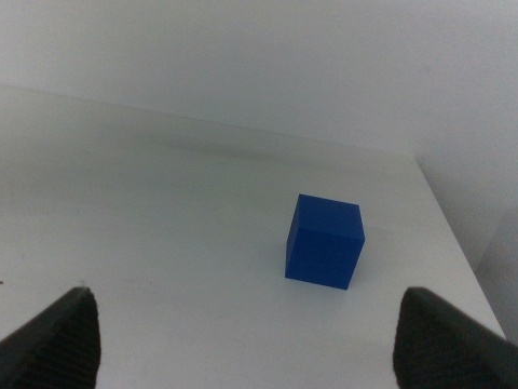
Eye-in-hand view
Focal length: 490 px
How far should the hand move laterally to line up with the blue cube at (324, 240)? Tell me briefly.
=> Close to 6.9 cm to the right.
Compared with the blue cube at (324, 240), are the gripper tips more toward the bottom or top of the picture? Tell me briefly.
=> The gripper tips are closer to the bottom edge than the blue cube at (324, 240).
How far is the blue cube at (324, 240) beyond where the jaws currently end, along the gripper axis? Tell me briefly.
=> Still 22.6 cm.
